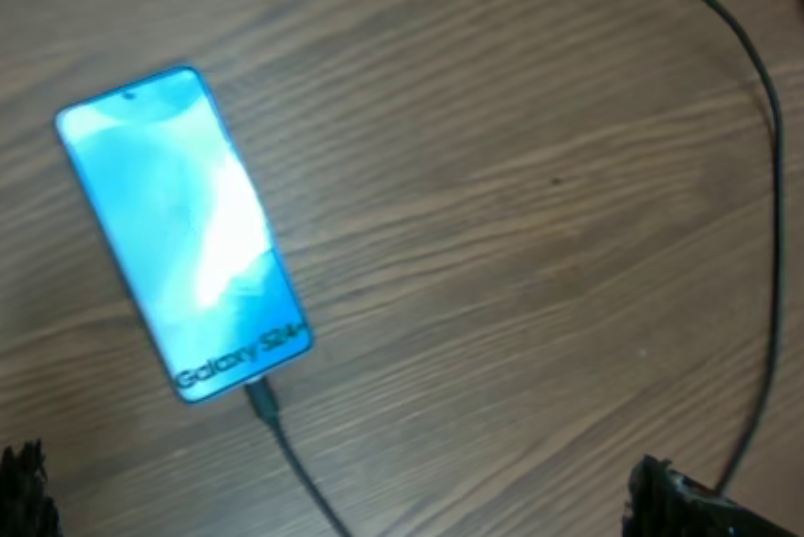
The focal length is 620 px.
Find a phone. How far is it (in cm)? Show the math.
Position in the image: (146, 138)
Edge pixels: (122, 87), (255, 377)
Span in pixels = √((255 - 122)² + (377 - 87)²) = 319 px
True span ≈ 15.7 cm
Depth = focal length · true span / span in pixels = 620 · 15.7 / 319 = 30.5 cm
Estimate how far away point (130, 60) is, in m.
0.309
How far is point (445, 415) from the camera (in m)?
0.356
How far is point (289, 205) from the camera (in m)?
0.330
